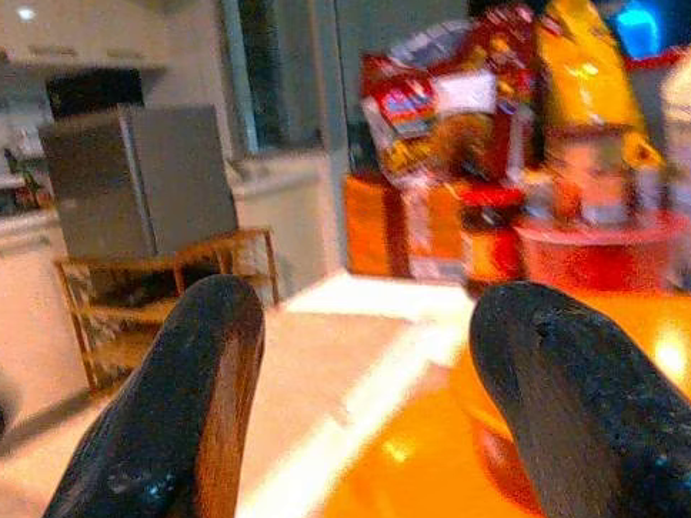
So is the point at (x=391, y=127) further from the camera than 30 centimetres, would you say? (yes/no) yes
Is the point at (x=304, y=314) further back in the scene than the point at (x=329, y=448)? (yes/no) yes
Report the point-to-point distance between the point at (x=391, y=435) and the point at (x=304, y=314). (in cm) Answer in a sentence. The Euclidean distance from the point at (x=391, y=435) to the point at (x=304, y=314) measures 38.3 centimetres.
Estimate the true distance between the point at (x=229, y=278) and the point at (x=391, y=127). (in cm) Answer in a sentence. The point at (x=229, y=278) and the point at (x=391, y=127) are 57.5 centimetres apart.
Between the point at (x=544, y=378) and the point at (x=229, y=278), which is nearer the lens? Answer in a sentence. For the point at (x=229, y=278) versus the point at (x=544, y=378), closer to the camera is the point at (x=544, y=378).
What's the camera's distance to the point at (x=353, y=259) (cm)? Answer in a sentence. The camera is separated from the point at (x=353, y=259) by 70.0 centimetres.
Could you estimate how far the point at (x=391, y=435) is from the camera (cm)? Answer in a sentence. The camera is separated from the point at (x=391, y=435) by 30.2 centimetres.
